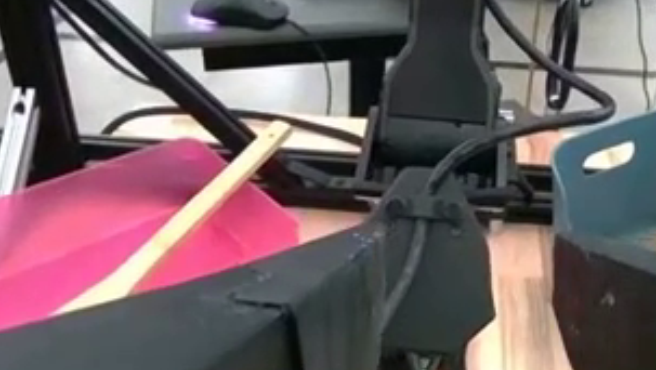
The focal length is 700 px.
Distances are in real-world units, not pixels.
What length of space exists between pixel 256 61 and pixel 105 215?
335mm

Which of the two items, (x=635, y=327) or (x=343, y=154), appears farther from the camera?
(x=343, y=154)

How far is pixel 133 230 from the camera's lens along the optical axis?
2.112 ft

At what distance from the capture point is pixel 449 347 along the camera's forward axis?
0.962 ft

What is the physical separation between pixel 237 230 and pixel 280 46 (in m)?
0.339

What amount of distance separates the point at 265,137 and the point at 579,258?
20.62 inches

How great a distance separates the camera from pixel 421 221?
296 mm

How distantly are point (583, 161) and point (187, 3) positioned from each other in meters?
0.605

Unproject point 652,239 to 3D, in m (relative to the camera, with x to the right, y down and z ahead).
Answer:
(0.286, 0.048, 0.590)

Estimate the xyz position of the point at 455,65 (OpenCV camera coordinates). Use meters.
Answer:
(0.069, -0.064, 0.370)

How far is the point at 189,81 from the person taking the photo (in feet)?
2.072

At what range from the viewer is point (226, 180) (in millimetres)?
580

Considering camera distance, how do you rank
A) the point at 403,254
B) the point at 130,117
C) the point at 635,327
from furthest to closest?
the point at 130,117
the point at 403,254
the point at 635,327

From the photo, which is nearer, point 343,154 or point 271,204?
point 271,204

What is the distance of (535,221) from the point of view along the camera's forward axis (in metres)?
0.640

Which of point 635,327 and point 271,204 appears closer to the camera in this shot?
point 635,327

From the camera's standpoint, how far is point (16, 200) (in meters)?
0.582

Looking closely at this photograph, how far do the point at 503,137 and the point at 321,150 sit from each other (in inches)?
15.71

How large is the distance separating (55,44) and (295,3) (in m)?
0.386

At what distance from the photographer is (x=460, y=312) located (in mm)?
293

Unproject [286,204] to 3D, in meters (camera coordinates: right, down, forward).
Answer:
(-0.036, 0.017, 0.673)

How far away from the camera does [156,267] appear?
0.540 metres

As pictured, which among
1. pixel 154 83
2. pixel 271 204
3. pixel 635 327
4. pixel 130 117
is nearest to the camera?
pixel 635 327
